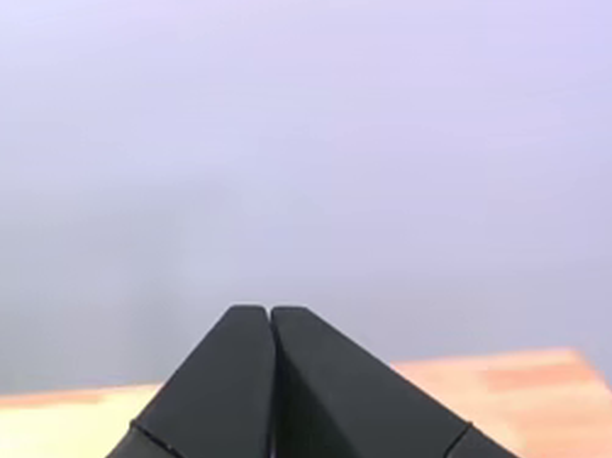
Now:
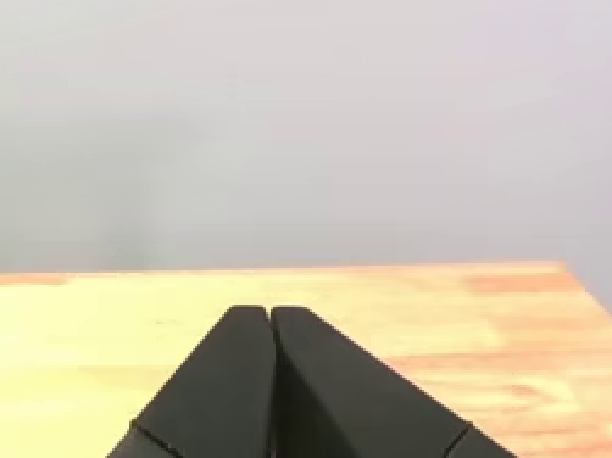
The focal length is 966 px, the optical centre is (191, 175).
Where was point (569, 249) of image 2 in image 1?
[594, 287]
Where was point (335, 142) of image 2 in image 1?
[355, 199]
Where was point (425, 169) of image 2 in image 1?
[446, 219]
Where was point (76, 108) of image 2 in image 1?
[101, 182]
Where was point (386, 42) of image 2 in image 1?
[399, 100]
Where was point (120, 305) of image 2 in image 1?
hidden
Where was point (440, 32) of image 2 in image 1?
[451, 87]
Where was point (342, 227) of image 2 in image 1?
[368, 280]
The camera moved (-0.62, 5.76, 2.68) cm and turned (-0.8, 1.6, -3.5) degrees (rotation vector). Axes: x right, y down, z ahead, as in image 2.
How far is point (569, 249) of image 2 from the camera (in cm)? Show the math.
Match in image 1: (594, 287)
Lens distortion: small
Corrected for the turn = (594, 287) rotated by (0.8, -1.6, 3.5) degrees = (555, 295)
Shift in y = 295 - 249 = 46 px
Pixels from centre = 295 - 175 = 120 px
Depth = (focal length * move down - pixels from centre * move ahead) / shift = (966 * 5.76 - 120 * 2.68) / 46 = (5564.16 - 321.6) / 46 = 5242.56 / 46 = 114.0 cm
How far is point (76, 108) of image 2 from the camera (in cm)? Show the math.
Match in image 1: (101, 182)
Lens distortion: small
Corrected for the turn = (101, 182) rotated by (0.8, -1.6, 3.5) degrees = (74, 162)
Shift in y = 162 - 108 = 54 px
Pixels from centre = 162 - 175 = -13 px
Depth = (focal length * move down - pixels from centre * move ahead) / shift = (966 * 5.76 - (-13) * 2.68) / 54 = (5564.16 - (-34.84)) / 54 = 5599 / 54 = 103.7 cm
